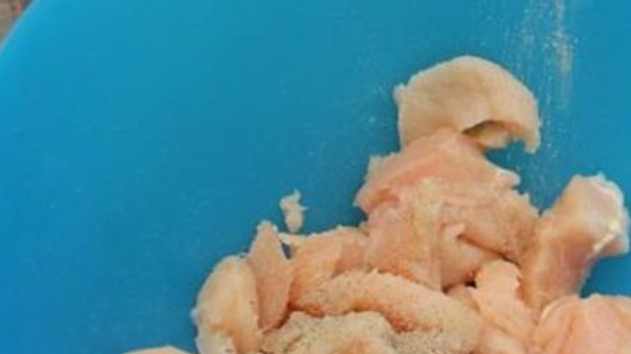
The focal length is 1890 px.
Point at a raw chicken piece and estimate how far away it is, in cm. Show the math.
Pixel: (399, 307)
Edges: (320, 286), (479, 330)
Apparent size = sqrt((479 - 320)^2 + (330 - 286)^2) = 165 px
Real size: about 4.9 cm
Distance from the camera = focal length * real size / apparent size = 1890 * 4.9 / 165 = 56.1 cm
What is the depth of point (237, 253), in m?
0.58
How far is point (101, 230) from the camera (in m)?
0.54
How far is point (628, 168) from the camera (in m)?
0.59
